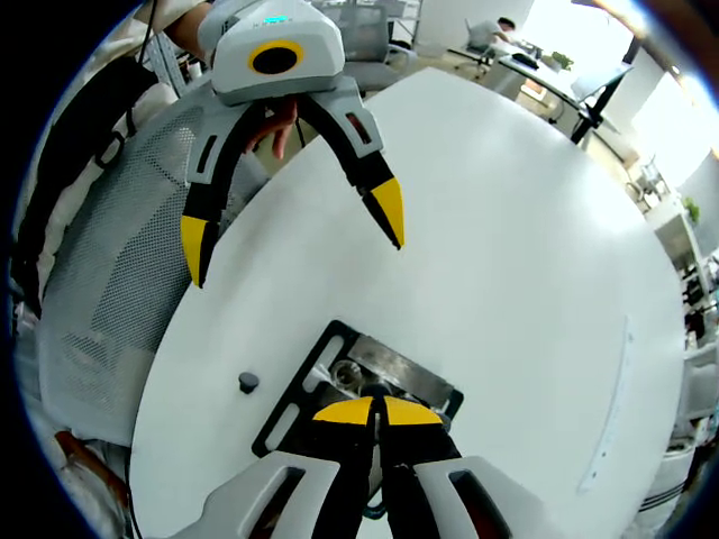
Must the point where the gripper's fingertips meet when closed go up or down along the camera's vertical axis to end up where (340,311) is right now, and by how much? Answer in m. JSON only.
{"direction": "up", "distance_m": 0.038}

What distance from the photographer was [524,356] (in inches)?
8.10

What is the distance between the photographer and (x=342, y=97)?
0.112 m

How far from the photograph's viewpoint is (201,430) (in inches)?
6.39

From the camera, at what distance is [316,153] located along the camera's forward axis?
0.277 m

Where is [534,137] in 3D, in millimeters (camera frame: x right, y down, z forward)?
(350, -320, 351)

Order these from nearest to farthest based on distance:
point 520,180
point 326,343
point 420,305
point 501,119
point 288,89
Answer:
point 288,89 → point 326,343 → point 420,305 → point 520,180 → point 501,119

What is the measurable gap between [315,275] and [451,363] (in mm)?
151

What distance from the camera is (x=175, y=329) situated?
0.635 ft

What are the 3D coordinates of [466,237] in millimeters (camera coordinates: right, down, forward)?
(105, -53, 246)

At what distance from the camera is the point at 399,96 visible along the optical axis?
0.347 m

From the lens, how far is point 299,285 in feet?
0.715

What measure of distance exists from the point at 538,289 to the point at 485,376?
0.410 ft

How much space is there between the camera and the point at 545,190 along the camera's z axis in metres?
0.291

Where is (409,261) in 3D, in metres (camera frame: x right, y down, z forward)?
(0.037, -0.024, 0.232)

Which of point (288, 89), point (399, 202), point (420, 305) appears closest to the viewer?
point (288, 89)

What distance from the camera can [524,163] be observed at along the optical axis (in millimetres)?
308

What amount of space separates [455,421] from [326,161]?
0.328 metres

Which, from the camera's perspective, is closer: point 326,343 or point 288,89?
point 288,89

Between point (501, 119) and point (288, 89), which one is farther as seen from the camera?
point (501, 119)

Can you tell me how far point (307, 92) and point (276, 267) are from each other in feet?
0.537

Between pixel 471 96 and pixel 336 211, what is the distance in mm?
465

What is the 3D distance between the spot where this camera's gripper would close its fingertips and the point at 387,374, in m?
0.031

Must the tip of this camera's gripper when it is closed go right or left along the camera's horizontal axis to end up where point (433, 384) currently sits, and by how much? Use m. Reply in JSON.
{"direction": "right", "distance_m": 0.040}

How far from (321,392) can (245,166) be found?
0.847ft

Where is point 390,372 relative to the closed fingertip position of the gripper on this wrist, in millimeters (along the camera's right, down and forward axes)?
(9, -2, 31)

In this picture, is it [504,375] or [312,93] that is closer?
[312,93]
